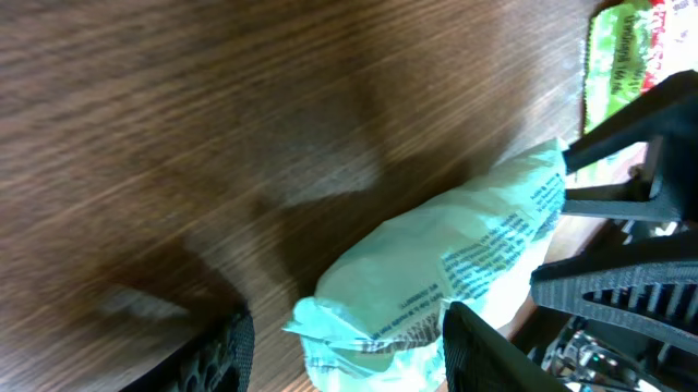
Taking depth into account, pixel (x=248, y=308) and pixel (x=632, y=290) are 123 millimetres apart.
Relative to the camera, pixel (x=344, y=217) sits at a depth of 108 millimetres.
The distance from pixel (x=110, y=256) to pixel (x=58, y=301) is 12 millimetres.
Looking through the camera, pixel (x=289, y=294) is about 106 millimetres away.
